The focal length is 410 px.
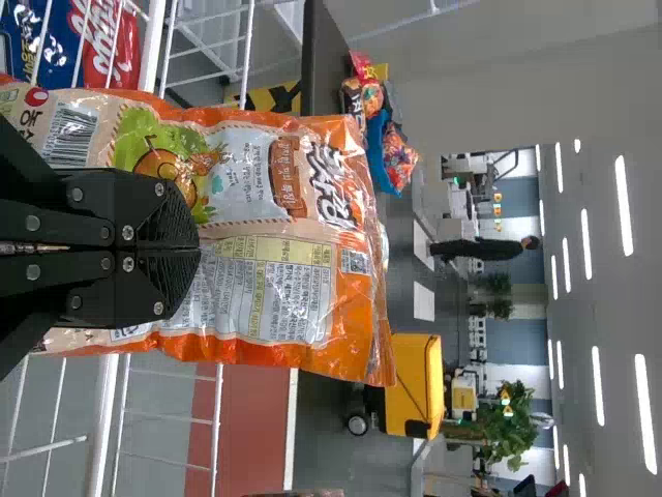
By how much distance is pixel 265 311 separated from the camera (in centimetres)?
17.6

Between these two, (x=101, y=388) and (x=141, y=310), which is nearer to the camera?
(x=141, y=310)

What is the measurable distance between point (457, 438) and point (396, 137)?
261.92 inches

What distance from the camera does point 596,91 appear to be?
1.599 m

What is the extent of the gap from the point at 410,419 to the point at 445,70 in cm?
244.0

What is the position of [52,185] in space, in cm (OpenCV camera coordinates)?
(-7.8, -1.7, 11.1)

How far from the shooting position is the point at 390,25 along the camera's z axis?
1.573 metres

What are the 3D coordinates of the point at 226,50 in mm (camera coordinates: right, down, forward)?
(-477, -856, 1766)

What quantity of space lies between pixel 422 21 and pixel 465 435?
686.3 cm

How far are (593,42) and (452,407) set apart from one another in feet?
22.333

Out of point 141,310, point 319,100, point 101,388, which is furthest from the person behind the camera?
point 319,100

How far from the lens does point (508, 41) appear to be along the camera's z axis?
4.733 feet

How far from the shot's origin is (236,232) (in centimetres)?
18.1

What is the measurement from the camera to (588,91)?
1603 mm

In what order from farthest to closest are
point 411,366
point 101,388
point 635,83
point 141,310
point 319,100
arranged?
1. point 411,366
2. point 635,83
3. point 319,100
4. point 101,388
5. point 141,310

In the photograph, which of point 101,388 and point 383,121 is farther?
point 383,121

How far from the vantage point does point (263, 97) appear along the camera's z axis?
1826 millimetres

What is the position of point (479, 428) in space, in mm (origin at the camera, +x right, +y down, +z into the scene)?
(2430, 3083, 6846)

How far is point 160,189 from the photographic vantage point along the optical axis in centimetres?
14.7

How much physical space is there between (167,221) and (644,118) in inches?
86.74

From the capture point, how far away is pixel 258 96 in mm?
1843

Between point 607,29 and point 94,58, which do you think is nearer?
point 94,58

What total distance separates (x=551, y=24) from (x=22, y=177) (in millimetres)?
1689
